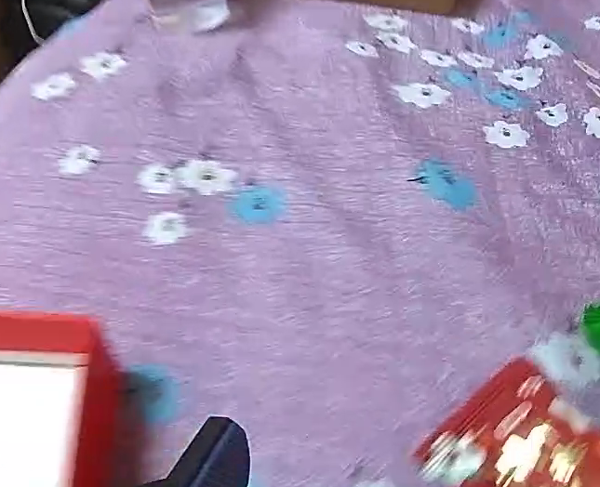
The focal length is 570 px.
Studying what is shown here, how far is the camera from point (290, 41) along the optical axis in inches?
13.01

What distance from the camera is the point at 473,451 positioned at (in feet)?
0.513

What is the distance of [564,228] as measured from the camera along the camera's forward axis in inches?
8.55

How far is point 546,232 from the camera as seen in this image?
0.217 metres

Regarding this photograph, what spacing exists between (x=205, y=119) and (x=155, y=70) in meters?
0.062

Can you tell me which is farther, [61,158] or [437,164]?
[61,158]

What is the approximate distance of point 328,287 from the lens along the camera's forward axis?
211mm

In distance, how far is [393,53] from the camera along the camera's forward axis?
0.313 metres

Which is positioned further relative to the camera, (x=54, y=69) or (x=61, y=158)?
(x=54, y=69)

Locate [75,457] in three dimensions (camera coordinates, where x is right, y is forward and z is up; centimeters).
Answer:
(-6.5, 14.5, -5.7)

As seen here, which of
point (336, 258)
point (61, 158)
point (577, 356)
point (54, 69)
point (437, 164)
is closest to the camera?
point (577, 356)

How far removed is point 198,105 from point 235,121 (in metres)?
0.026

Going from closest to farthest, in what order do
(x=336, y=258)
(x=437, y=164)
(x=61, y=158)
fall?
(x=336, y=258), (x=437, y=164), (x=61, y=158)

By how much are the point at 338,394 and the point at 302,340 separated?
24 mm

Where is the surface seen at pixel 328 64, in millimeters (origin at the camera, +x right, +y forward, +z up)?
(13, 309, 99)

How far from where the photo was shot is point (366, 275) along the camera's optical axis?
0.213m

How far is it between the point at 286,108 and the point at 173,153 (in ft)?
0.200

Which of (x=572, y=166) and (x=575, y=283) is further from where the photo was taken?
(x=572, y=166)

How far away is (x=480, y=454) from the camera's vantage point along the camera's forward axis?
0.154 meters

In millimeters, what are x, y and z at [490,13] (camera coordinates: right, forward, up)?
(118, 341, 153)

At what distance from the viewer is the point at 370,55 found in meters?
0.312

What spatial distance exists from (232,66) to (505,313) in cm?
20.8

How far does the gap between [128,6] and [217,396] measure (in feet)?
1.003
